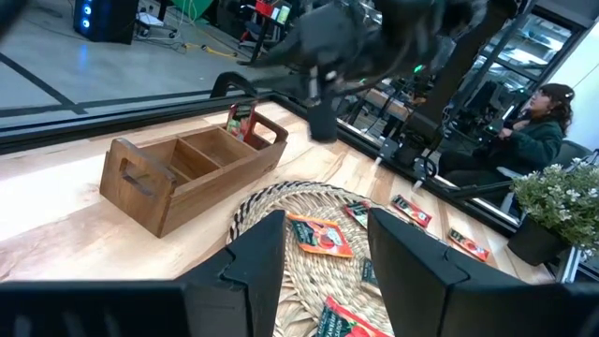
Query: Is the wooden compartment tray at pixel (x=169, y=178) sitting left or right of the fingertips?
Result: left
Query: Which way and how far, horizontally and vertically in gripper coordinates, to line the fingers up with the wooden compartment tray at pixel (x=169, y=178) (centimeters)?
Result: left 12.1 / down 3.7
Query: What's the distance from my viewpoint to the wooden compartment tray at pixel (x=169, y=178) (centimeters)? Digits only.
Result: 25.5
